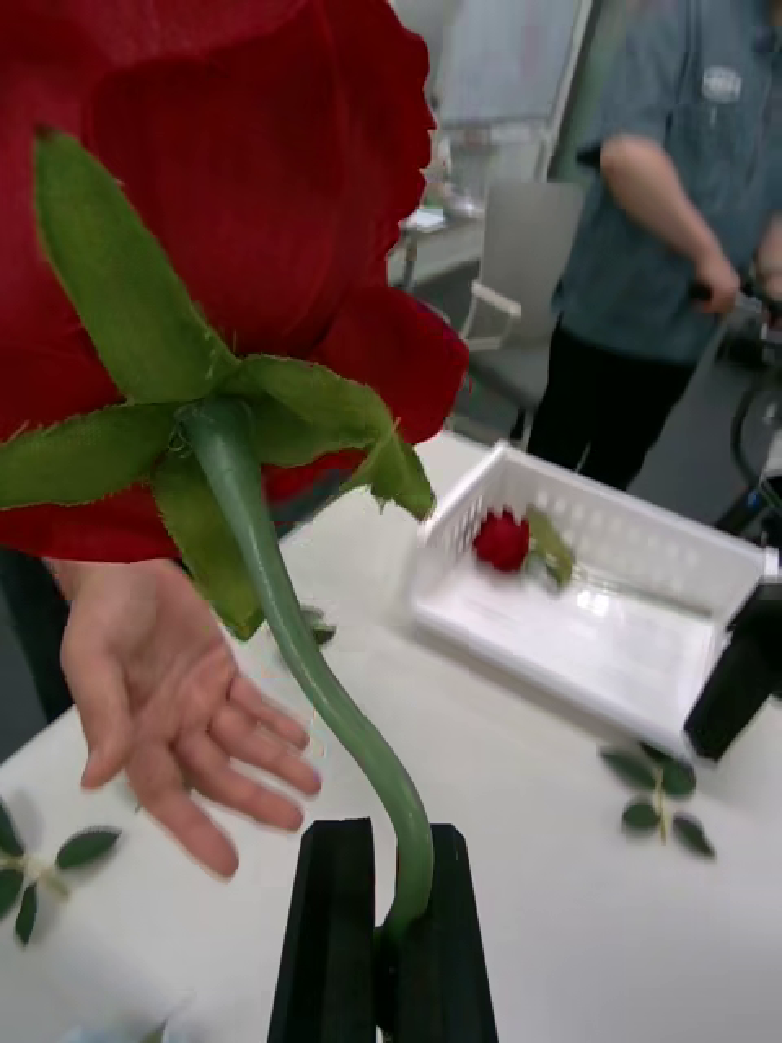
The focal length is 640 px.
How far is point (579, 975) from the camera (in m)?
0.473
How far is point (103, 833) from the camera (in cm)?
48.8
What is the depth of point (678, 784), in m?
0.609
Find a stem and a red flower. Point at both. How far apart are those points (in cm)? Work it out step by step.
Stem: at (220, 435), depth ≈ 7.8 cm
Red flower: at (504, 541), depth ≈ 78.8 cm
Offset across the image ≈ 16.7 cm
Depth offset = 78.8 - 7.8 = 71.0 cm
Distance = √(offset across the image² + depth offset²) = √(16.7² + 71.0²) = 72.9 cm
